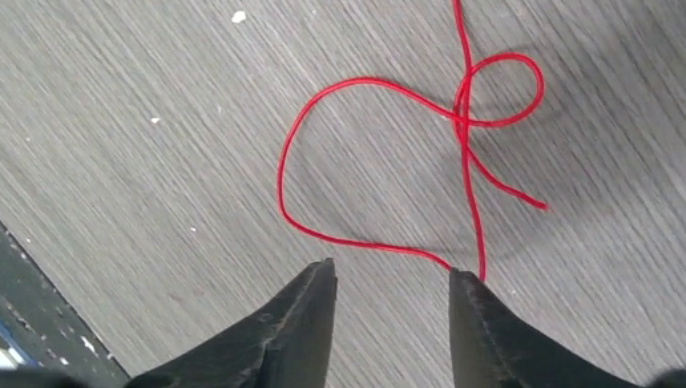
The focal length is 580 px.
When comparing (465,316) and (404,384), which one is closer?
(465,316)

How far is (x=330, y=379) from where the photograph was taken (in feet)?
0.859

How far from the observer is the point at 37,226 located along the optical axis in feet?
1.004

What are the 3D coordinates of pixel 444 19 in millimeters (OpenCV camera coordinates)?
(33, -56, 183)

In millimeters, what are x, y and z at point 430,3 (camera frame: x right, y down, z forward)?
(28, -61, 183)

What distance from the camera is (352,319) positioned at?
0.799 feet

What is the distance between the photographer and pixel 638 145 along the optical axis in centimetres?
17.1

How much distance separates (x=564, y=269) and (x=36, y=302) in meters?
0.283

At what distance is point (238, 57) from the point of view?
0.220 meters

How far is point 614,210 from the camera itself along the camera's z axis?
0.181 meters

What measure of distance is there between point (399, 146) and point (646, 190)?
0.084 meters

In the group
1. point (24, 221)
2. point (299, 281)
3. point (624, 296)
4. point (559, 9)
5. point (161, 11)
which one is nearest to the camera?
point (299, 281)

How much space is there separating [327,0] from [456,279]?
0.368 ft

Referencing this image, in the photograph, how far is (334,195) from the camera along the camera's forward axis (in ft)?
0.737

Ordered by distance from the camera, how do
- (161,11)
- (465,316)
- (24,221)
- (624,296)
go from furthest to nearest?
(24,221)
(161,11)
(624,296)
(465,316)

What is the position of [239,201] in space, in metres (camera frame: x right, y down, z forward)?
(-0.042, 0.003, 0.245)

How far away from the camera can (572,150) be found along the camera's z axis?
0.180 m

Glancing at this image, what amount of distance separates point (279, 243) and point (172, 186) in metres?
0.055

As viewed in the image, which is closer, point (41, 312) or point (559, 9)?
point (559, 9)

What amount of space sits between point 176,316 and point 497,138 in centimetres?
18.4

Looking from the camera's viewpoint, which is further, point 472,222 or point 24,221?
point 24,221

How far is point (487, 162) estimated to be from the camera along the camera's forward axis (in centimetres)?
19.4

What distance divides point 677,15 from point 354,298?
0.508 ft
